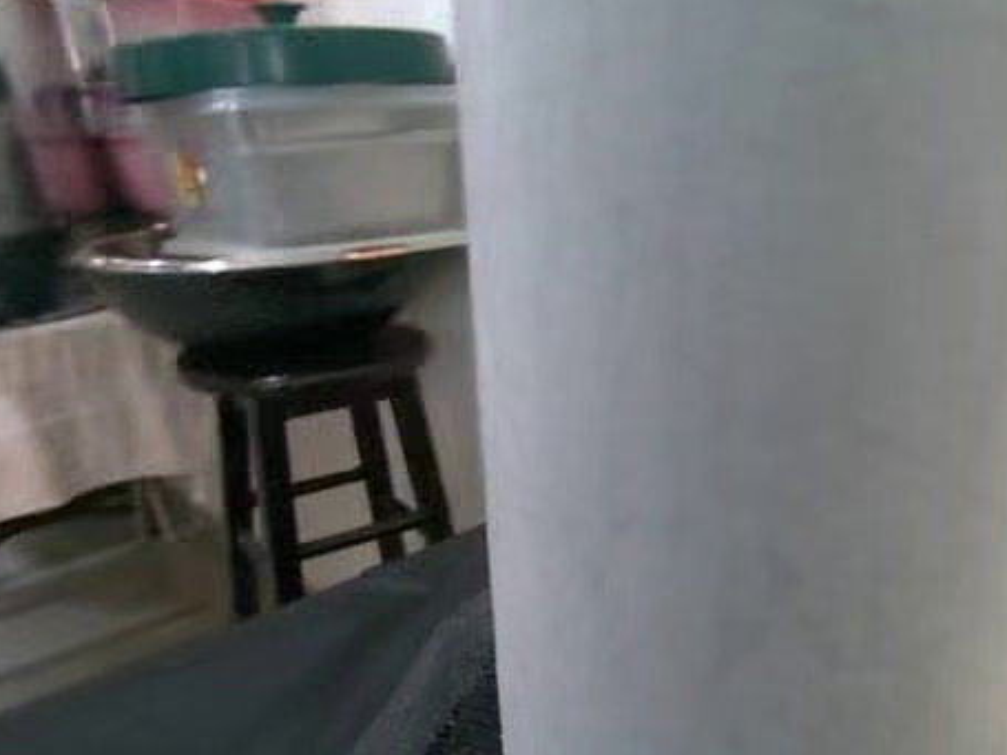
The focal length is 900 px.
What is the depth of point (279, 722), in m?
0.34
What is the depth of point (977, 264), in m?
0.05
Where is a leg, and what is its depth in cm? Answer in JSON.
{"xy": [412, 428], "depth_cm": 91.0}
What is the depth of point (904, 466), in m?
0.05
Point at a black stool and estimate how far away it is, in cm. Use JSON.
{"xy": [266, 386], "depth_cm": 78.5}
